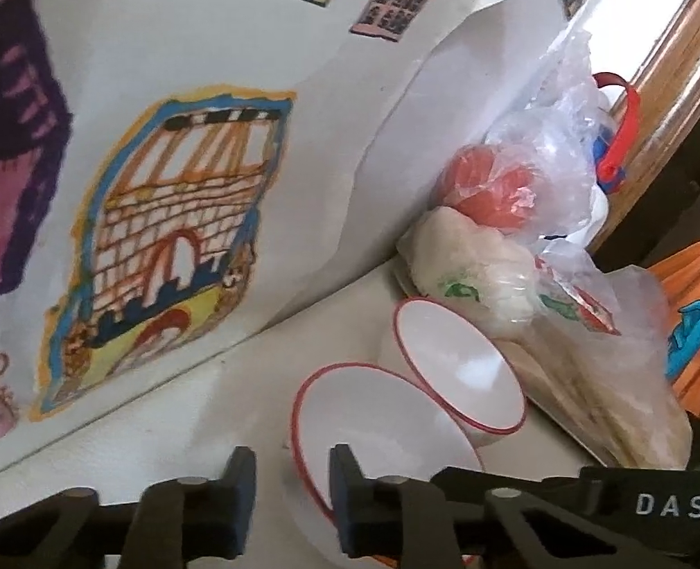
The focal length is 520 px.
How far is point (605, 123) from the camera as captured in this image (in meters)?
0.383

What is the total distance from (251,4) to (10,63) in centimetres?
5.5

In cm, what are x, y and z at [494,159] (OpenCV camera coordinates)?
(10.3, -8.9, 35.1)

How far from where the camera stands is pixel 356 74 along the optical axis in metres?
0.160

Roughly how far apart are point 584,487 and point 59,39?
0.162 meters

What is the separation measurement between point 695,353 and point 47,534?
1095 millimetres

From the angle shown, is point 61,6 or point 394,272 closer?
point 61,6

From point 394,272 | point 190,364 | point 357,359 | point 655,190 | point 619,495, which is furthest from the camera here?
point 655,190

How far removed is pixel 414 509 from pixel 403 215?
0.266 meters

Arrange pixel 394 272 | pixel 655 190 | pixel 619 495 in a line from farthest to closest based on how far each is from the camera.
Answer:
pixel 655 190
pixel 394 272
pixel 619 495

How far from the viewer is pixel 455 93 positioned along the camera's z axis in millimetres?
259

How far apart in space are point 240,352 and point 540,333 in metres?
0.205

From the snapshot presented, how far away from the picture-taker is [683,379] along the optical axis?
905mm

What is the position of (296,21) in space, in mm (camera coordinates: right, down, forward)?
(-11, -64, 114)

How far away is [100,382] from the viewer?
0.457 ft

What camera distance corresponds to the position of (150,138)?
0.332ft

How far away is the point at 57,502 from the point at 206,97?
0.090 metres

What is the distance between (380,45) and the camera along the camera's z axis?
0.516ft

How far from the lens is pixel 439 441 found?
8.02 inches

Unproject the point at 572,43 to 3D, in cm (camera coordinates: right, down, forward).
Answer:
(19.6, -21.1, 38.6)

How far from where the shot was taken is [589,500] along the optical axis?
5.08 inches

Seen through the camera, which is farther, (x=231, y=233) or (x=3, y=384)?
(x=231, y=233)

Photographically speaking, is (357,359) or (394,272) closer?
(357,359)
